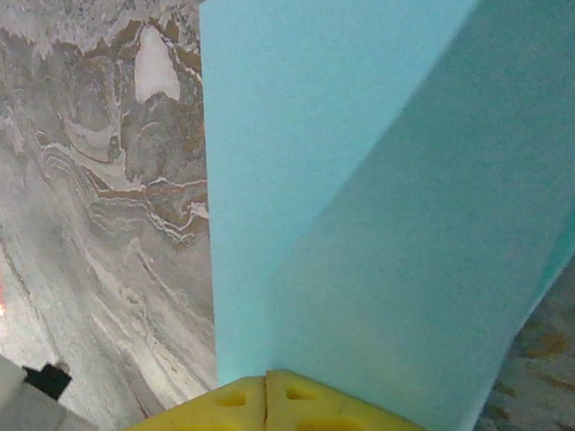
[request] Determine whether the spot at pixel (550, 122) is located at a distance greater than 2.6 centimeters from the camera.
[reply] yes
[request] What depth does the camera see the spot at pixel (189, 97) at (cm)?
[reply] The depth is 10.1 centimeters.
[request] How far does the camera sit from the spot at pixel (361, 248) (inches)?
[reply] Looks like 2.9 inches.
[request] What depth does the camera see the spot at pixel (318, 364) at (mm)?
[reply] Roughly 85 millimeters.
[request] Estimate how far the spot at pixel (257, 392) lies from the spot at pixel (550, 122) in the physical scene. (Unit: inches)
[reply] My estimate is 2.4 inches.
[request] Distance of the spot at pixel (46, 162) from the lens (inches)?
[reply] It's 7.0 inches away.
